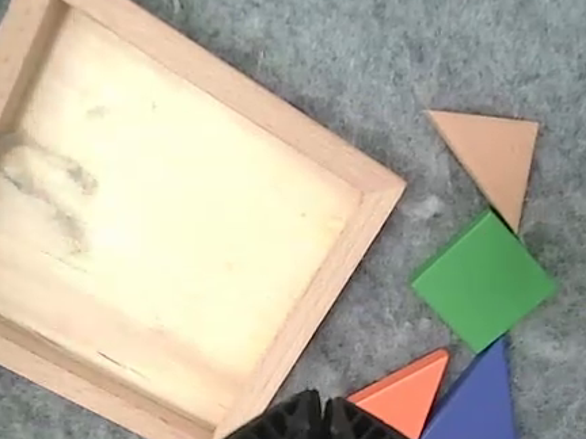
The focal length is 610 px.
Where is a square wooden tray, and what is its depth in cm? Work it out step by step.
Pixel: (153, 249)
Edges: (28, 378), (226, 65)
Apparent size = √((226 − 28)² + (378 − 65)²) = 370 px
True size ≈ 12.4 cm
Depth = focal length × true size / apparent size = 610 × 12.4 / 370 = 20.4 cm
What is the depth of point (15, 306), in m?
0.212
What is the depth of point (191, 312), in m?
0.215
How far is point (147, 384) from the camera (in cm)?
22.2
